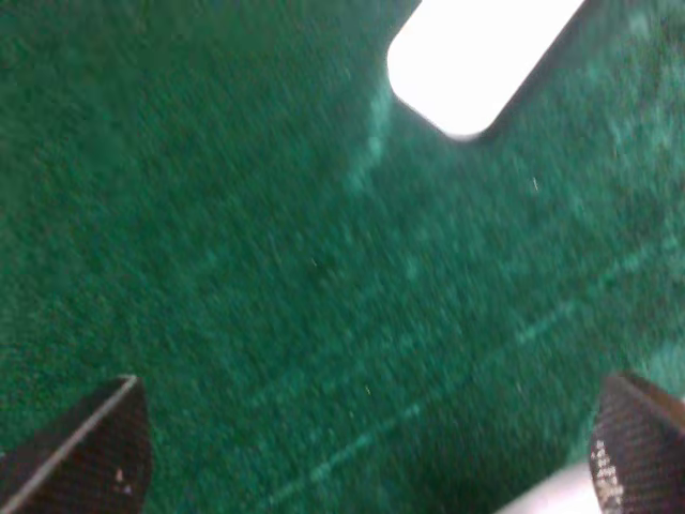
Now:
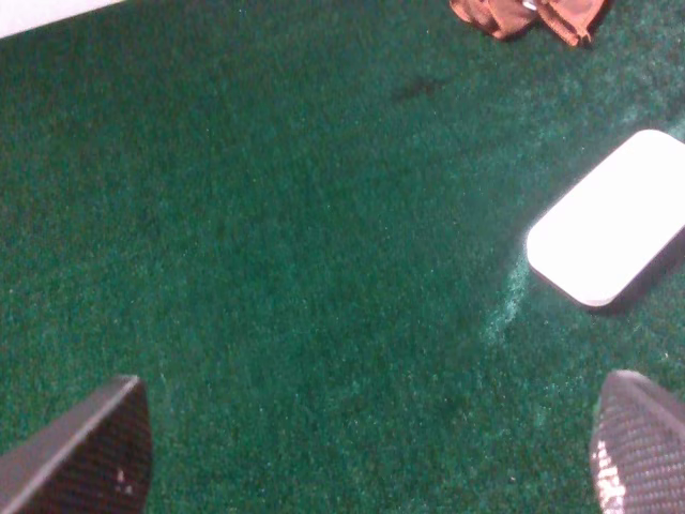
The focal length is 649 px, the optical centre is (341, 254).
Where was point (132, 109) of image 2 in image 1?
out of view
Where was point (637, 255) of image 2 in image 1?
[509, 75]
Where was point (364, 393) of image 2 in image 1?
[222, 265]
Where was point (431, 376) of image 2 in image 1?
[295, 236]
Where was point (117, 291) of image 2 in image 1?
out of view
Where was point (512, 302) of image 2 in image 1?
[376, 139]
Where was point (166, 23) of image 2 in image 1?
out of view
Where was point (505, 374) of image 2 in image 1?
[374, 224]
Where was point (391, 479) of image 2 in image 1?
[262, 354]
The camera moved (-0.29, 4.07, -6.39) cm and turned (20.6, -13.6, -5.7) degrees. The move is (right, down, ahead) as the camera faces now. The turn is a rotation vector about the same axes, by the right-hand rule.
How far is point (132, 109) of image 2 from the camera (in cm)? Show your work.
In image 1: out of view, so can't triangulate
Estimated depth ≈ 52.6 cm
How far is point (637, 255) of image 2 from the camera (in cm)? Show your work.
In image 1: (509, 75)
Lens distortion: small
Without the rotation = (509, 75) rotated by (-20.6, 13.6, 5.7) degrees = (688, 335)
Disparity in y = 335 − 255 = 80 px
Pixels from centre = 335 − 254 = 81 px
Depth = (focal length × move down − pixels from centre × move ahead) / disparity = (649 × 4.07 − 81 × (-6.39)) / 80 = (2641.43 − (-517.59)) / 80 = 3159.02 / 80 = 39.5 cm
